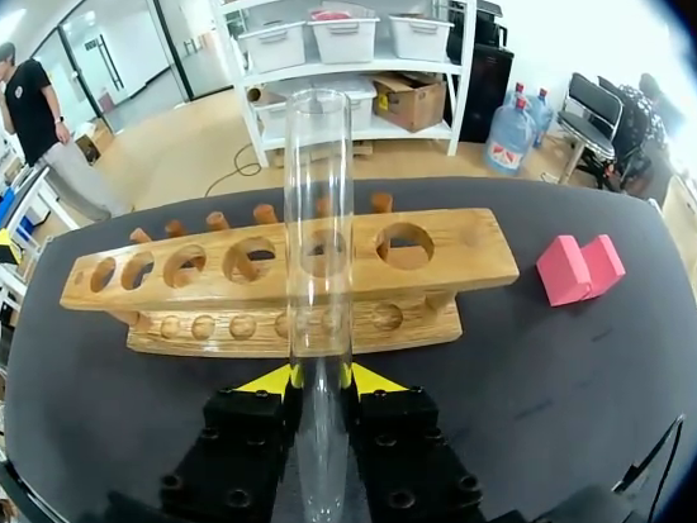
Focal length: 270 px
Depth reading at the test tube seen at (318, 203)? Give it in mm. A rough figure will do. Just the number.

85

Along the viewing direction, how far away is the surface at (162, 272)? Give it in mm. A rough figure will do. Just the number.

96

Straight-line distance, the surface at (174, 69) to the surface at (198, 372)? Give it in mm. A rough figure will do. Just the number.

3538

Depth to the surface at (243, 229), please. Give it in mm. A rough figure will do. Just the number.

107

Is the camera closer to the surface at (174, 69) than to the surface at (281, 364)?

no

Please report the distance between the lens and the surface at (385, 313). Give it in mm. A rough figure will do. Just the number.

157

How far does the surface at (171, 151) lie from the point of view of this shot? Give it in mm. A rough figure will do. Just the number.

1786

